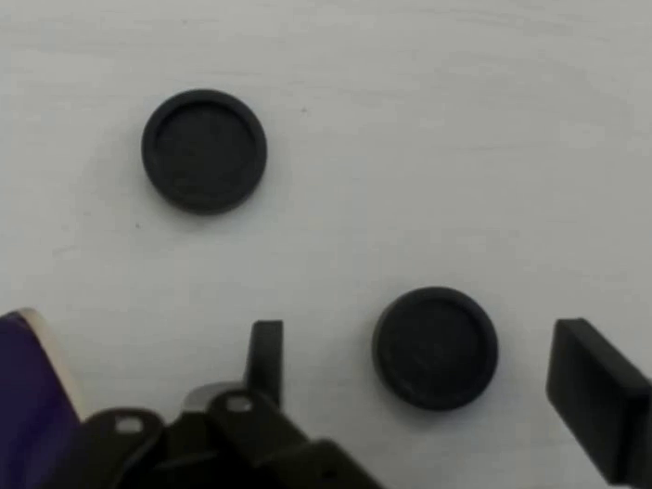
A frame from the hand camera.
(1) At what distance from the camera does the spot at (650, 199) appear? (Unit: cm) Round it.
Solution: 19 centimeters
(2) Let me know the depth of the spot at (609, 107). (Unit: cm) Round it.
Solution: 19 centimeters
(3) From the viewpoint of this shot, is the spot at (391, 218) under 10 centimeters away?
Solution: nope
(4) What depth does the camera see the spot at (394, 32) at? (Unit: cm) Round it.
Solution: 19 centimeters
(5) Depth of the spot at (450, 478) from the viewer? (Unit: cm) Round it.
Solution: 17 centimeters
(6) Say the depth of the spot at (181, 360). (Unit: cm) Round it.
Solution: 17 centimeters
